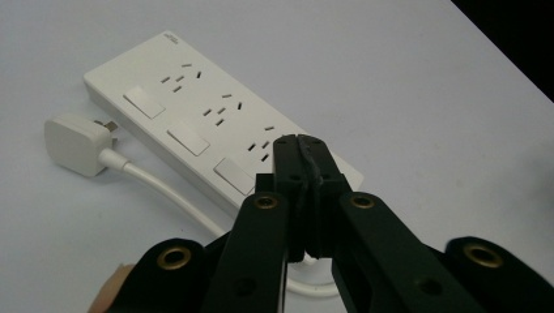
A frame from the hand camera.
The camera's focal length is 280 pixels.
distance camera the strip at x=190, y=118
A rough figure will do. approx. 0.21 meters
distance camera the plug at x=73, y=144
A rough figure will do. approx. 0.18 meters
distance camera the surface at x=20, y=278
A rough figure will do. approx. 0.16 meters
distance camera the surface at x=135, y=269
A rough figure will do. approx. 0.06 meters
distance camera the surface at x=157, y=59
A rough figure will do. approx. 0.23 meters
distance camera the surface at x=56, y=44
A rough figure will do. approx. 0.24 meters
